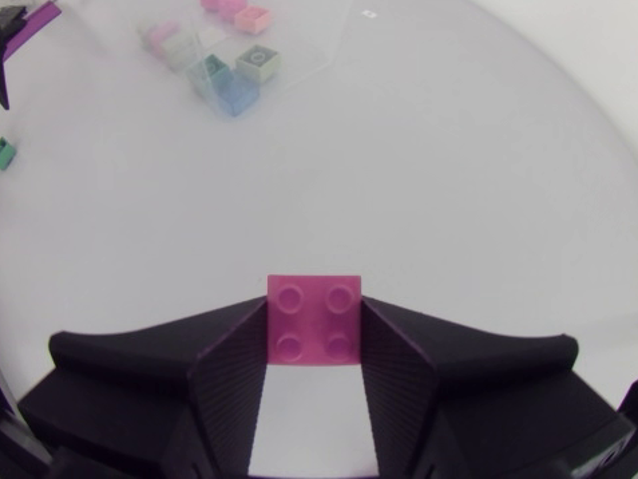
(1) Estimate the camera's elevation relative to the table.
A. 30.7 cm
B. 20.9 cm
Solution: B.
